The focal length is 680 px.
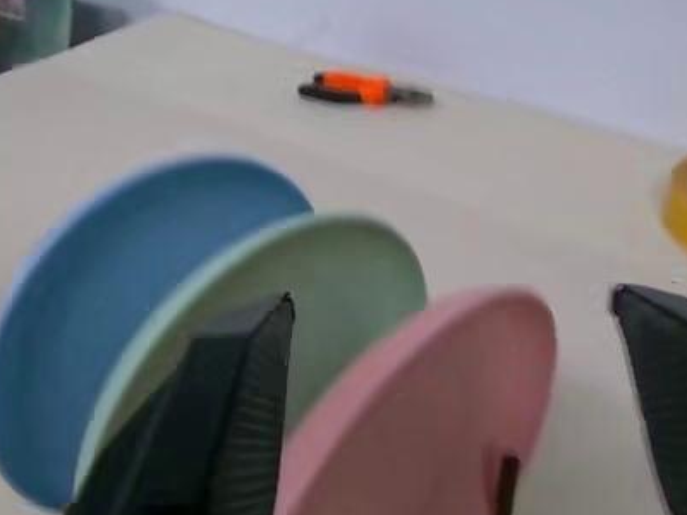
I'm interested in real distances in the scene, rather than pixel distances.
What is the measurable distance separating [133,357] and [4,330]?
0.248 feet

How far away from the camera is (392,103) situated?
71.4 cm

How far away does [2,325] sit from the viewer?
0.261 meters

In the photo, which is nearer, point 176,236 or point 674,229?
point 176,236

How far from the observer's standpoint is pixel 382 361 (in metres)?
0.191

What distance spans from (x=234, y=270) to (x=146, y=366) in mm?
41

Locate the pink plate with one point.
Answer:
(414, 496)

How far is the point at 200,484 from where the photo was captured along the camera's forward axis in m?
0.063

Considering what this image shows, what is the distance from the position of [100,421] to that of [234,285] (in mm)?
60

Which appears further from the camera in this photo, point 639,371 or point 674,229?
point 674,229

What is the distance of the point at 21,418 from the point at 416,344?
17.3 centimetres

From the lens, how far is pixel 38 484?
0.934 feet

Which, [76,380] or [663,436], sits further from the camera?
[76,380]

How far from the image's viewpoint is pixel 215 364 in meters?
0.075

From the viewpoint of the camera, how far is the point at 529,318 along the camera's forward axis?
0.261m

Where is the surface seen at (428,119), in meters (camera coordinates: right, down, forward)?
(0.087, -0.140, 0.682)

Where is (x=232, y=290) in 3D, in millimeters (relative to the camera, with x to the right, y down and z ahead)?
(-37, 11, 233)

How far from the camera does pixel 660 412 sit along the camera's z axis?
0.285 ft
